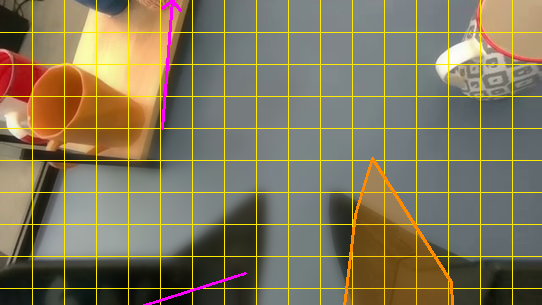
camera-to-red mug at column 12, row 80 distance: 324 mm
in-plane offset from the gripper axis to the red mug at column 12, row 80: 322 mm to the left / 28 mm up
